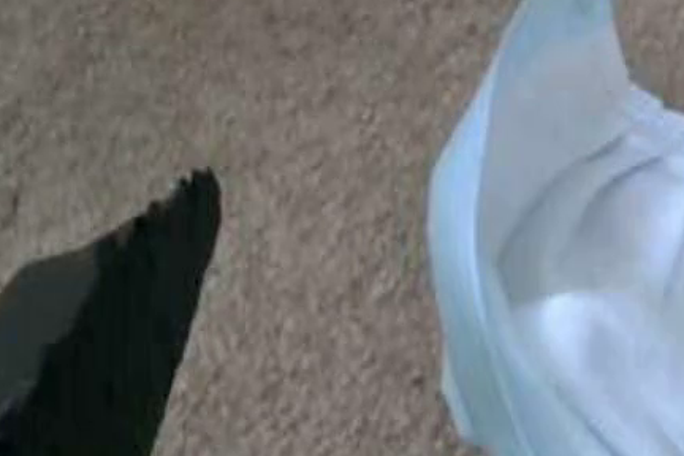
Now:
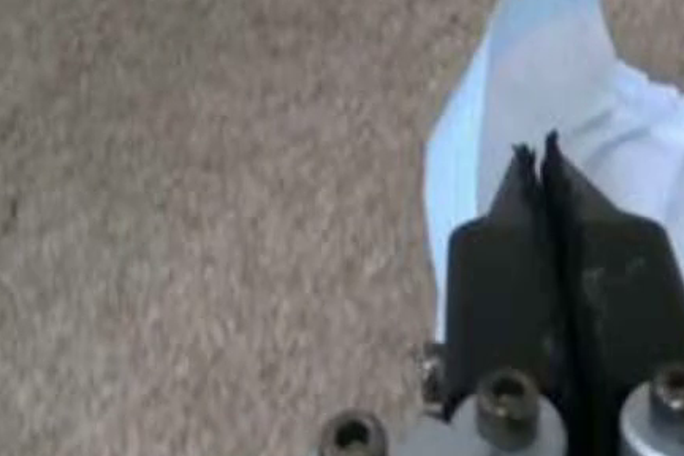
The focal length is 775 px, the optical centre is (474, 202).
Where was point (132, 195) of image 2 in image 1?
[135, 196]
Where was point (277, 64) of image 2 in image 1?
[288, 66]
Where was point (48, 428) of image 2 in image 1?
hidden
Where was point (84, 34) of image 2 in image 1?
[91, 22]
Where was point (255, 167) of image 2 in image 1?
[262, 173]
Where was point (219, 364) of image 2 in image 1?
[219, 381]
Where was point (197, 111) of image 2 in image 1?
[204, 111]
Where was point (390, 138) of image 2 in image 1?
[401, 153]
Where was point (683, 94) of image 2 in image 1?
out of view
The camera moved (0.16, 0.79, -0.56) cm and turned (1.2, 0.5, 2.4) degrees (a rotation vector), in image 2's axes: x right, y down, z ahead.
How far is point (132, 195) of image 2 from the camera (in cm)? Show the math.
Match in image 1: (135, 196)
Lens distortion: small
With the camera's turn undone = (135, 196) rotated by (-1.2, -0.5, -2.4) degrees = (127, 227)
Parallax in y = 227 - 195 = 32 px
Pixels from centre = 227 - 202 = 25 px
Depth = (focal length · move down - pixels from centre · move ahead) / parallax = (775 · 0.79 - 25 · (-0.56)) / 32 = (612.25 - (-14)) / 32 = 626.25 / 32 = 19.6 cm
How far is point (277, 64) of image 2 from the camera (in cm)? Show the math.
Match in image 1: (288, 66)
Lens distortion: small, but non-square pixels can throw off triangulation
Estimated depth ≈ 21.2 cm
